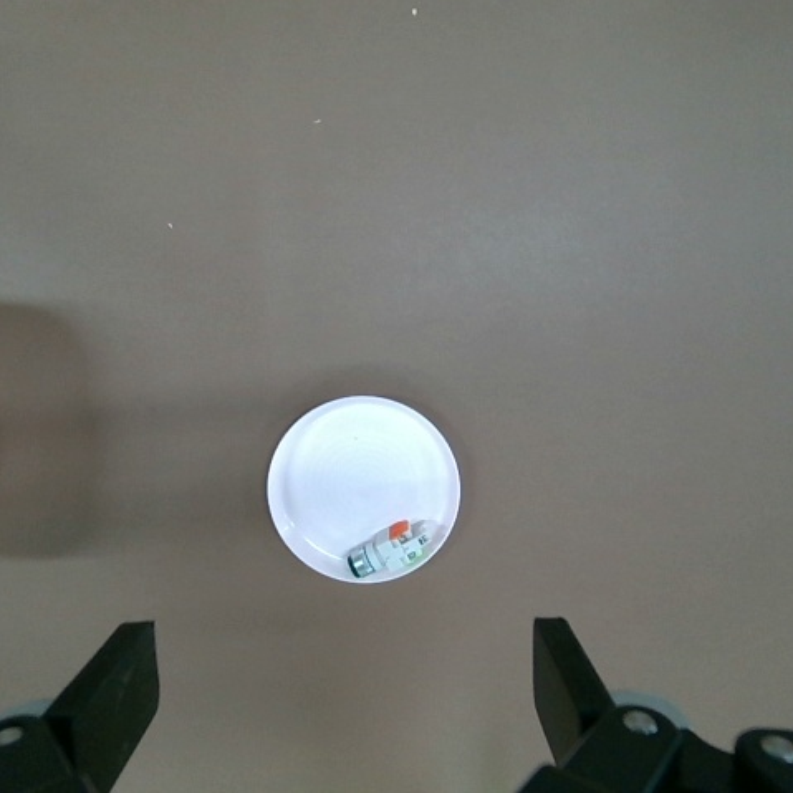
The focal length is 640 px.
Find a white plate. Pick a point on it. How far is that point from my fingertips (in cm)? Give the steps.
Where the fingertips would meet: at (345, 631), depth ≈ 16.4 cm
White plate: at (363, 462), depth ≈ 62.5 cm
Ahead = object depth - fingertip depth = 62.5 - 16.4 = 46.1 cm
Right of the fingertips ≈ -1.3 cm
Down from the fingertips ≈ 0.3 cm
Distance = √(ahead² + right² + down²) = √(46.1² + (-1.3)² + 0.3²) = 46.1 cm
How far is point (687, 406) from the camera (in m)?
0.616
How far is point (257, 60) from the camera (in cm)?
58.1
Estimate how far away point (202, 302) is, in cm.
61.1
